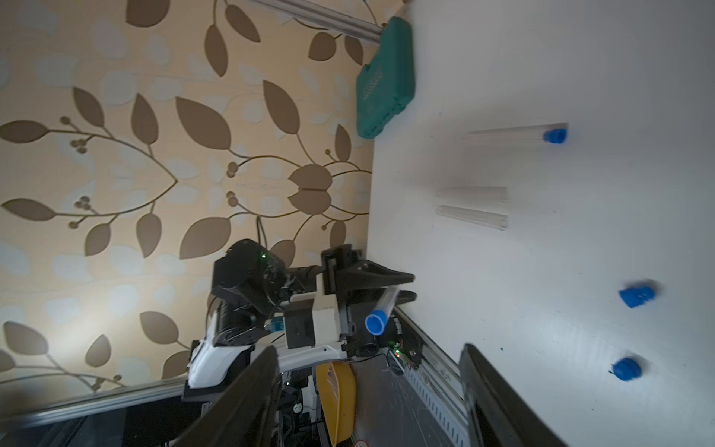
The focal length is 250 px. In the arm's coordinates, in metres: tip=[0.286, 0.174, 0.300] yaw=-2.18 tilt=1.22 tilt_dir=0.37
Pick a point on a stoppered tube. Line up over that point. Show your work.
Stoppered tube: pixel (514, 135)
Spot straight below the gripper: (682, 299)
Gap right in the image: about -0.135 m
Gap up in the image: about 0.183 m
Image right, in the arm's axes = (cos(yaw), sin(yaw)) = (cos(-2.18), sin(-2.18)) = (-0.572, -0.820)
Image up, in the arm's axes = (-sin(yaw), cos(yaw)) = (0.820, -0.572)
Move = gap right * image right + gap up * image up = -0.135 * (-0.572, -0.820) + 0.183 * (0.820, -0.572) = (0.227, 0.006) m
Goal = tip + move = (0.286, 0.174) + (0.227, 0.006) = (0.513, 0.180) m
Distance to move = sqrt(0.227^2 + 0.006^2) = 0.227 m
Lined up to begin with (within 0.02 m)? 0.227 >= 0.02, so no
